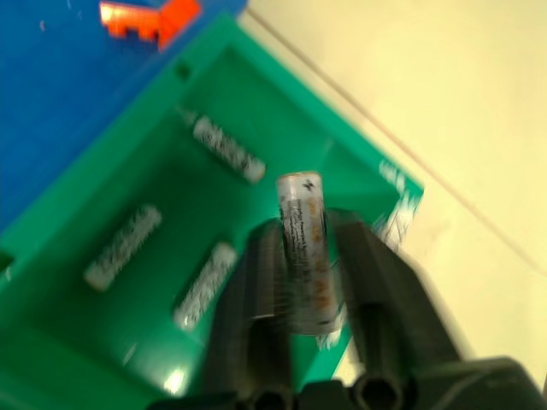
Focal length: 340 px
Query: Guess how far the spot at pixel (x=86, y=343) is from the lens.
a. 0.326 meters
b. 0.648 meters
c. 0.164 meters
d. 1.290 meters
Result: c
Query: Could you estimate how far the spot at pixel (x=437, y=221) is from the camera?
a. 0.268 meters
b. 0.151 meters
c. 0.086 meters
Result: a
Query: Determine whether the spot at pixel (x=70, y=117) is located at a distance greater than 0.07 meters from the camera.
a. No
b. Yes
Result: b
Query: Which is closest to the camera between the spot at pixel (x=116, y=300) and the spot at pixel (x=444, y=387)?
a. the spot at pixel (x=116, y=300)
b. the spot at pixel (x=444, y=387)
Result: b
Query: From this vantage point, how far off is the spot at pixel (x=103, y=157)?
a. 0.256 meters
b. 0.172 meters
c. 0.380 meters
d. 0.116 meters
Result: d
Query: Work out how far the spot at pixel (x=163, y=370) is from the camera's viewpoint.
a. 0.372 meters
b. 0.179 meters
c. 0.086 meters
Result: b
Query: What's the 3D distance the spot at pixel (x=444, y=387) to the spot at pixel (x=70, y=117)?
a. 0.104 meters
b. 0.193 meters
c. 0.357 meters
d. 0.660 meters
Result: b
